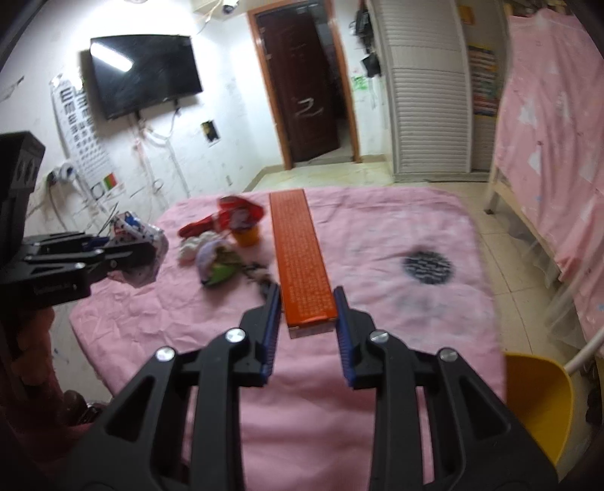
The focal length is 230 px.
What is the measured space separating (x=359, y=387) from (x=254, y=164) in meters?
2.69

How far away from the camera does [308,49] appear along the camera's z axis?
213.7 centimetres

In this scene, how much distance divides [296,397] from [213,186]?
1891mm

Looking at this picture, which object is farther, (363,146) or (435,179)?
(363,146)

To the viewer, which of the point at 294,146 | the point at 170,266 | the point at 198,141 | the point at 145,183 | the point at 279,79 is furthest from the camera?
the point at 294,146

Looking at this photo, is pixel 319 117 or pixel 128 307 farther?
pixel 319 117

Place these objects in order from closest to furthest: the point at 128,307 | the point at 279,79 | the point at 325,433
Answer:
the point at 325,433
the point at 128,307
the point at 279,79

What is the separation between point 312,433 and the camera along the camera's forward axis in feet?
0.36

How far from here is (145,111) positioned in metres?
1.01

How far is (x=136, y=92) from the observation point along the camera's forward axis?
0.85m

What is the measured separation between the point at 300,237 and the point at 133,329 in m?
0.24

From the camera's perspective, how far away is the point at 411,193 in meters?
0.30

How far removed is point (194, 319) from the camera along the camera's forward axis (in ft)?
0.68

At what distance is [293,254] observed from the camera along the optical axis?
116 mm

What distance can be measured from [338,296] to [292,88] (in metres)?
2.79

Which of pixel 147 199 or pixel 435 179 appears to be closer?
pixel 147 199

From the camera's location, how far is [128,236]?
14.4 centimetres

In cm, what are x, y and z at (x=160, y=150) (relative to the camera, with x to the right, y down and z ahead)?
(-91.7, -55.7, 118.4)

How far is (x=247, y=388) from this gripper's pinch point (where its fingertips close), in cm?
8.9

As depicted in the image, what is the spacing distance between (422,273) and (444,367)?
0.529ft

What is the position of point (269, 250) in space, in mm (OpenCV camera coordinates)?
(-44, 15, 279)

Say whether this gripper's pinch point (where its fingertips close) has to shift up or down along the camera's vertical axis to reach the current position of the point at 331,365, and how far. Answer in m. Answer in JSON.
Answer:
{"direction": "down", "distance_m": 0.055}

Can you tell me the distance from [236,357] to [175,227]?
15.34 inches

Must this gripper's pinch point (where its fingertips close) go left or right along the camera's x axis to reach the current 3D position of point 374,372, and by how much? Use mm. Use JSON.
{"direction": "right", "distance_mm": 21}

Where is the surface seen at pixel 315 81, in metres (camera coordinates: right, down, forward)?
(0.114, -1.934, 2.389)

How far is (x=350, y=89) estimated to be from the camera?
200.7 cm

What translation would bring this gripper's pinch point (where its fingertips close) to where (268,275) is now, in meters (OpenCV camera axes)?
(-0.037, -0.001, 0.092)
